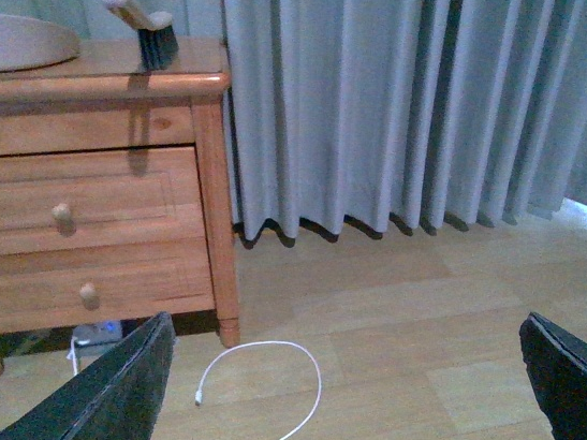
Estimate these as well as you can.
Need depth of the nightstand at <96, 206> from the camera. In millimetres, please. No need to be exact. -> Looking through the camera, the nightstand at <96, 206> is about 621 millimetres away.
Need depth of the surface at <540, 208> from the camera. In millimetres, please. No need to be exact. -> Looking through the camera, the surface at <540, 208> is about 1105 millimetres away.
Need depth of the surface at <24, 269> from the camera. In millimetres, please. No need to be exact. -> Looking through the camera, the surface at <24, 269> is about 654 millimetres away.
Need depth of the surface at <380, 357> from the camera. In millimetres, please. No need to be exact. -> Looking through the camera, the surface at <380, 357> is about 828 millimetres away.
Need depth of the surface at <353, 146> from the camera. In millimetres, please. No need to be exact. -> Looking through the camera, the surface at <353, 146> is about 977 millimetres away.
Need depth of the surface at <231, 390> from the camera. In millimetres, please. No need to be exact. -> Looking through the camera, the surface at <231, 390> is about 760 millimetres away.
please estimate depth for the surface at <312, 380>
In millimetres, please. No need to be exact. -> Looking through the camera, the surface at <312, 380> is about 776 millimetres away.
